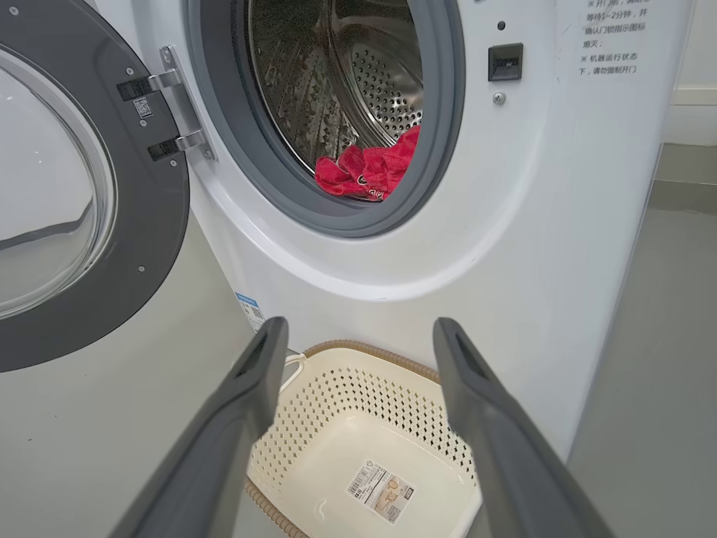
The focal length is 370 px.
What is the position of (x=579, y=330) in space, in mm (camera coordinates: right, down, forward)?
(194, 55, 320)

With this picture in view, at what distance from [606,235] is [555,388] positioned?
0.18 meters

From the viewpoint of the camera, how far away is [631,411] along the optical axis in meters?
0.53

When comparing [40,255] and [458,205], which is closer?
[458,205]

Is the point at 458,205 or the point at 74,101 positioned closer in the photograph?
the point at 458,205

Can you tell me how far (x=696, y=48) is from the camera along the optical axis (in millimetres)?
927

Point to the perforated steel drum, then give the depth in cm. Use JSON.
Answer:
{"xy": [334, 75], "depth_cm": 78.3}

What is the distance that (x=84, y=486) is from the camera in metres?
0.57

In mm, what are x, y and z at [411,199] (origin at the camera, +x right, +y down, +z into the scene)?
(52, -68, 371)

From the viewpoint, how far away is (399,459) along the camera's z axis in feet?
1.72

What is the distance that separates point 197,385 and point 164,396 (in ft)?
0.23

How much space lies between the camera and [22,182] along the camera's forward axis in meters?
0.41

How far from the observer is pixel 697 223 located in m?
0.88

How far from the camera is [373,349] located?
1.709ft

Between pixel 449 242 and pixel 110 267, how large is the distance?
44.4cm

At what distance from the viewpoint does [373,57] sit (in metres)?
0.74

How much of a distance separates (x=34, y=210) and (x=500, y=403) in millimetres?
549

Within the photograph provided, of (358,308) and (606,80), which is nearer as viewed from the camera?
(606,80)
